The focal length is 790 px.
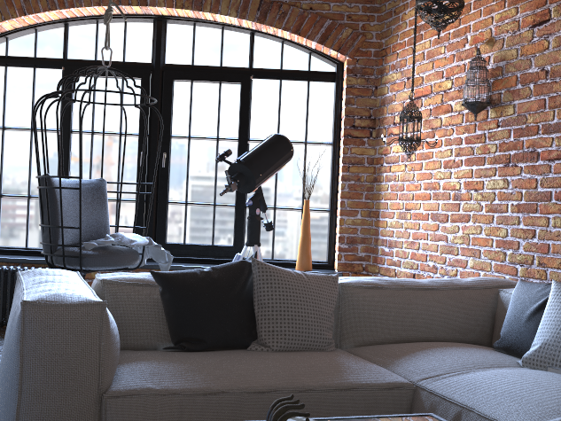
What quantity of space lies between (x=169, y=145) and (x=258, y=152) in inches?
51.5

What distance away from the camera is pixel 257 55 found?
144ft

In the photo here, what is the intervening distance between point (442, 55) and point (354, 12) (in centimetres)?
111

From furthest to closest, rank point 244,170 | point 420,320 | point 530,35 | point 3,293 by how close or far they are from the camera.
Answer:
1. point 3,293
2. point 244,170
3. point 530,35
4. point 420,320

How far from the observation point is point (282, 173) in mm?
43732

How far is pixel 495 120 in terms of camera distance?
441cm

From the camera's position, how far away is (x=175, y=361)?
2.85m

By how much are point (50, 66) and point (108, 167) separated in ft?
124

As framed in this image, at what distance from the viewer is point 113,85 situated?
42953 mm

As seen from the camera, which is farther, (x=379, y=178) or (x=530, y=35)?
(x=379, y=178)

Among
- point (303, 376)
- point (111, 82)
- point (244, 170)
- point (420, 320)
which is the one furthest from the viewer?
point (111, 82)

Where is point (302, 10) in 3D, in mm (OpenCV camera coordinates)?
(164, -1487, 5843)

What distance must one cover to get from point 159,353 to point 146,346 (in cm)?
20

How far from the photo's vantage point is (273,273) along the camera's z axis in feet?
10.5

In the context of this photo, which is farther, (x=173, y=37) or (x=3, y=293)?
(x=173, y=37)

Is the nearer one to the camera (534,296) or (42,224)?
(534,296)

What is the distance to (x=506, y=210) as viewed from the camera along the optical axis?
4.27 meters

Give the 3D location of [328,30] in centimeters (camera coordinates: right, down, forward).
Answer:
(35, -133, 584)

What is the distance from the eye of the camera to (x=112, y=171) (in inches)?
1692

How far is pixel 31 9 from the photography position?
578 cm

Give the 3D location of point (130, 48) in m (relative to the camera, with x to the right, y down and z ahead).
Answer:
(-8.22, -8.89, 43.08)

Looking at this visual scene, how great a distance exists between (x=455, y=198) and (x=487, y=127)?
51 cm

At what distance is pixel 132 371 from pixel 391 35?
3.75 meters
